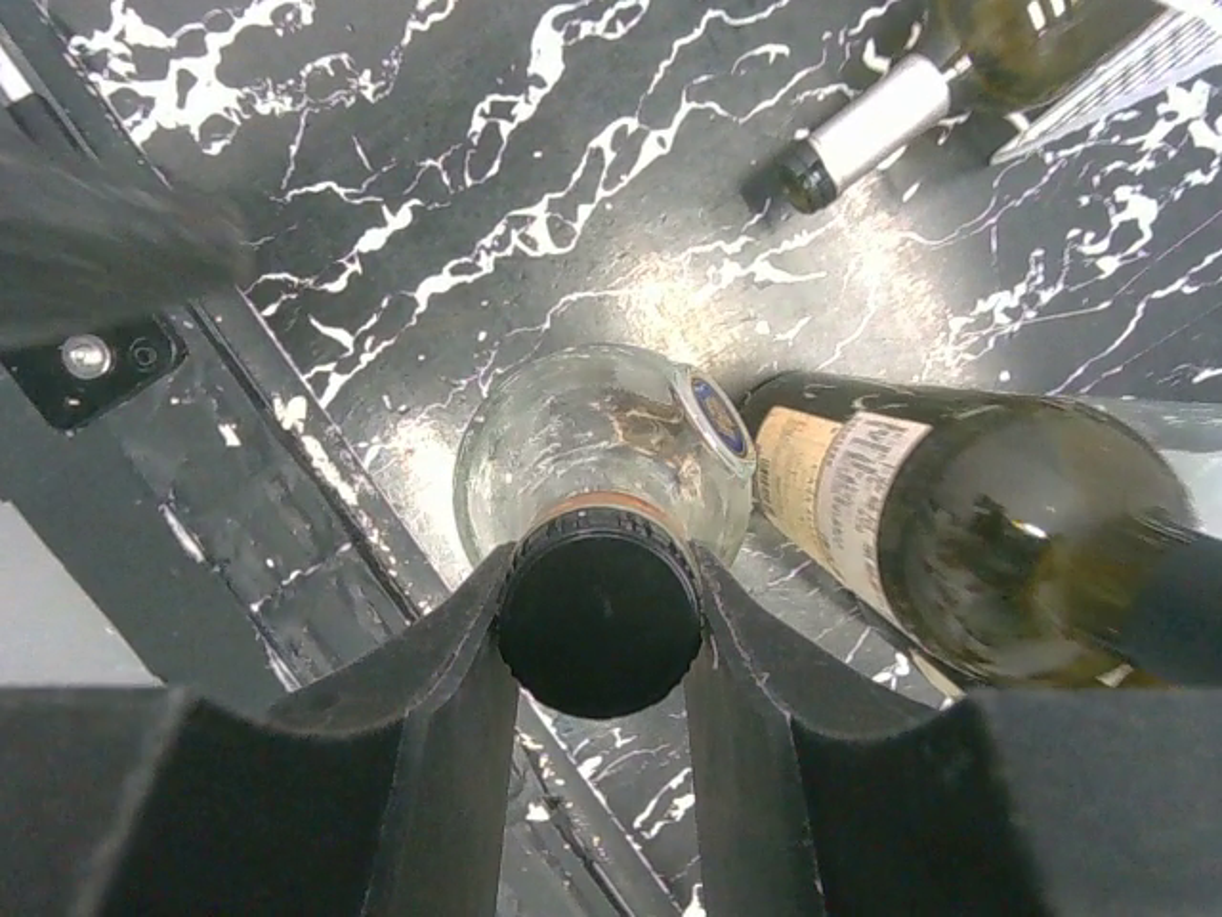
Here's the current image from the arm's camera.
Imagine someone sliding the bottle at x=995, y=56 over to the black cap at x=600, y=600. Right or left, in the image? Left.
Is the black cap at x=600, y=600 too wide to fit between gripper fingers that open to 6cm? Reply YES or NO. NO.
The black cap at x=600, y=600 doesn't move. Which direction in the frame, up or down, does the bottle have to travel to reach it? Down.
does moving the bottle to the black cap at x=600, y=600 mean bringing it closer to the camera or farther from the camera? Closer.
